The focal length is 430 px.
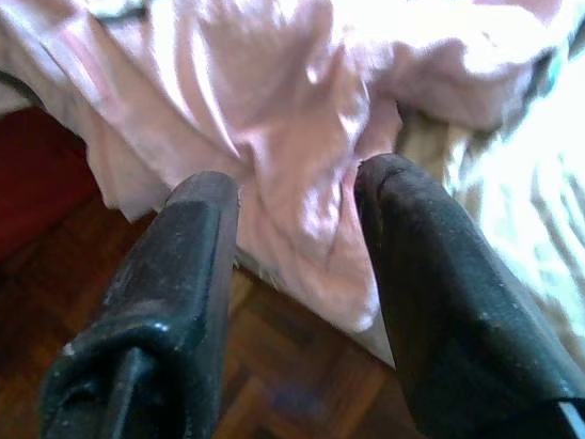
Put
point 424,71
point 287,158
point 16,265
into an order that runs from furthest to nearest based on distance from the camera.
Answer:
point 16,265 → point 287,158 → point 424,71

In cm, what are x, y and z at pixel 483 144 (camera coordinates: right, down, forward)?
(13.8, -5.4, 30.7)

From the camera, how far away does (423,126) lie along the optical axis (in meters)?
0.299

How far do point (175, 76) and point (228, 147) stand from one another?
0.195 ft

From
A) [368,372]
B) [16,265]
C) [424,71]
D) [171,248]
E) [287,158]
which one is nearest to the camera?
[171,248]

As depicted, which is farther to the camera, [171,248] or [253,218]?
[253,218]

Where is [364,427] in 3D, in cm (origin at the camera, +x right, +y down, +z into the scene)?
(11.0, 32.0, 65.8)

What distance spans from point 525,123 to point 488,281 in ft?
1.010

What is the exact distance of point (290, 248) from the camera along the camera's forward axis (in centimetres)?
31.1

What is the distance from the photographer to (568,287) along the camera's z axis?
0.289 m

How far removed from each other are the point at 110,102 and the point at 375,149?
0.623ft

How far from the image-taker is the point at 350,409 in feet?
2.195

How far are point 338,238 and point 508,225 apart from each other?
0.401 feet

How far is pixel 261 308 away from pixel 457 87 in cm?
55.1

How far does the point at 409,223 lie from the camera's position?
6.9 cm

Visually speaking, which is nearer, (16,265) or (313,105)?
(313,105)

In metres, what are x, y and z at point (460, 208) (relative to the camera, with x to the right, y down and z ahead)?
(0.028, -0.002, 0.070)

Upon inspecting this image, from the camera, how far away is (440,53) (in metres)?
0.248

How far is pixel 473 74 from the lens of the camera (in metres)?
0.255

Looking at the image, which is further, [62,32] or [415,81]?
[62,32]

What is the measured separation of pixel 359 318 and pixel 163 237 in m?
0.258

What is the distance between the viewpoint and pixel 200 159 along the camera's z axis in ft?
1.016

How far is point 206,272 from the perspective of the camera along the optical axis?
0.062 metres
